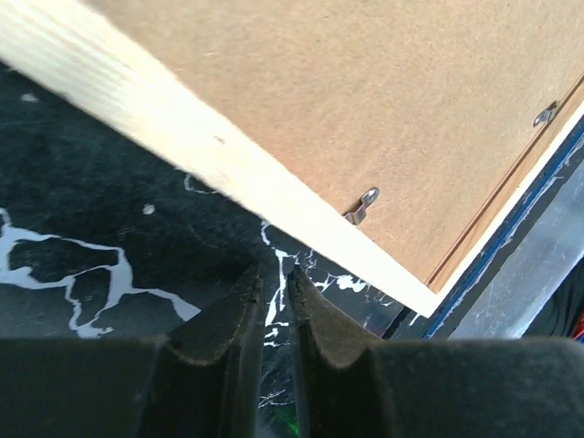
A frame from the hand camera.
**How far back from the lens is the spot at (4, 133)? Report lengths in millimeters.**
77 mm

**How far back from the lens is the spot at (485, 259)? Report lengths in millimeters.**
335 mm

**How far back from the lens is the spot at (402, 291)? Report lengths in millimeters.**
206 mm

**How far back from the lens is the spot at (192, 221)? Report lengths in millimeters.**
118 mm

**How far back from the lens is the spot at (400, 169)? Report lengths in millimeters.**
159 mm

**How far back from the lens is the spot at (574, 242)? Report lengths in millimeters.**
593 mm

